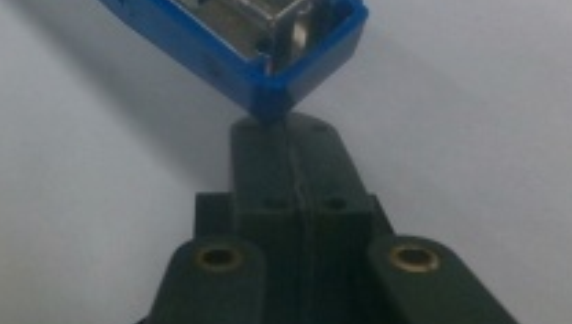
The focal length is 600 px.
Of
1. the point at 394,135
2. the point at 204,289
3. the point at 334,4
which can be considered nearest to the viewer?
the point at 204,289

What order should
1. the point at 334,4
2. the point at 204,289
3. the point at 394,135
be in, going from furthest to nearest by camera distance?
the point at 394,135 → the point at 334,4 → the point at 204,289

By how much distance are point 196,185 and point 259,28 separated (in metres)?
0.039

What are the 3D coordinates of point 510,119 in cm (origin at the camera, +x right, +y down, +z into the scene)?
(4.7, -0.9, 13.2)

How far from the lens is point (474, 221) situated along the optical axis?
0.120m

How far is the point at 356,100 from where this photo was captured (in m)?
0.130

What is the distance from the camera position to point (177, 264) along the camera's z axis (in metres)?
0.068

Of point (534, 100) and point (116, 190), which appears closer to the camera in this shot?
point (116, 190)

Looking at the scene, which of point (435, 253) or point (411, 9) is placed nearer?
point (435, 253)

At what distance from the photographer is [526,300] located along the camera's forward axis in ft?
0.376

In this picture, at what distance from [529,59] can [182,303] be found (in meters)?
0.109

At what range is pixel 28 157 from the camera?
115 mm

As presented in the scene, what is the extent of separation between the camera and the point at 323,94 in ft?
0.425

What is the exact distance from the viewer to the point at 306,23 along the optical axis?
9.2 centimetres

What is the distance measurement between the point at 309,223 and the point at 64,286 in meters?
0.052

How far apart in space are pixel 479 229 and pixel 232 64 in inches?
2.37

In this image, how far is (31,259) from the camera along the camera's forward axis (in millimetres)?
106

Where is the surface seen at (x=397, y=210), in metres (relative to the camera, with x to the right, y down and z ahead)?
(0.021, 0.009, 0.120)

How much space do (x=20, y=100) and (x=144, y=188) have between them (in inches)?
1.32

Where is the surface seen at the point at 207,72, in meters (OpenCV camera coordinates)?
(-0.013, -0.015, 0.096)

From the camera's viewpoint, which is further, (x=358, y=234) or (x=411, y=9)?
(x=411, y=9)

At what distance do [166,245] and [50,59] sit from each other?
0.050m

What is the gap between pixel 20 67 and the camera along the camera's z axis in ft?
0.405
